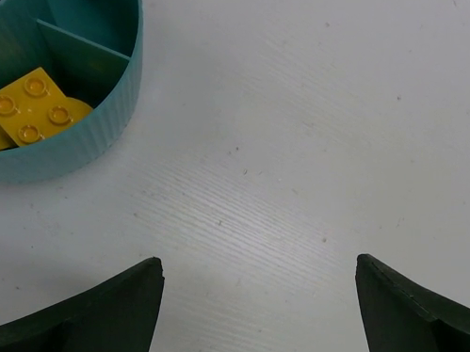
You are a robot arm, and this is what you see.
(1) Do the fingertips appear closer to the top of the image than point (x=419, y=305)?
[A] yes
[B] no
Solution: [A]
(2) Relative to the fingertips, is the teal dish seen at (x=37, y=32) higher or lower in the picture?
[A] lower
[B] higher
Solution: [B]
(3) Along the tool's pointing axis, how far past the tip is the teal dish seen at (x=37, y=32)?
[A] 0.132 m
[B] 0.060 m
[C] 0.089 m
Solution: [C]
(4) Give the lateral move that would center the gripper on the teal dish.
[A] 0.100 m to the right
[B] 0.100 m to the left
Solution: [B]
